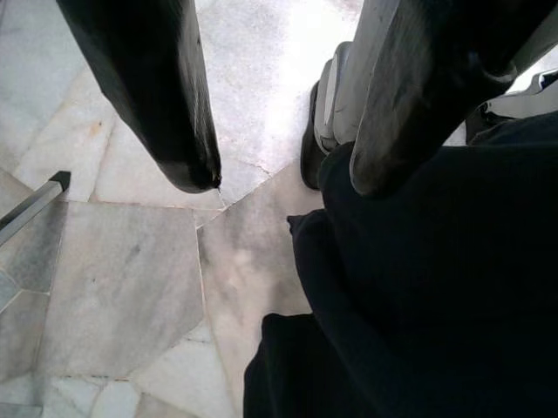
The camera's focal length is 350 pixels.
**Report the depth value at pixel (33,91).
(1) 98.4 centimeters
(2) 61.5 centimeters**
2

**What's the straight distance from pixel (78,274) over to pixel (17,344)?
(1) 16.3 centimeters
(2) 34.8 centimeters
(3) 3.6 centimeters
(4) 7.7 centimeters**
1

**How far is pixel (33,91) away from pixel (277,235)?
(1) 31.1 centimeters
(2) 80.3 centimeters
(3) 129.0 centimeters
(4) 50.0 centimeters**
4

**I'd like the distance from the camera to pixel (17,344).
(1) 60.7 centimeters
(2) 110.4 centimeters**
1

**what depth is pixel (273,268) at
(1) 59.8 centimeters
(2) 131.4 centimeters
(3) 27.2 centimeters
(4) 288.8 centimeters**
1

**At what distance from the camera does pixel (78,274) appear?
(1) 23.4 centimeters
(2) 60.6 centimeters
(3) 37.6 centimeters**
2

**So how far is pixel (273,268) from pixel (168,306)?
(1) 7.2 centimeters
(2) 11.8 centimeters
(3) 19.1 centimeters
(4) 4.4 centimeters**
3

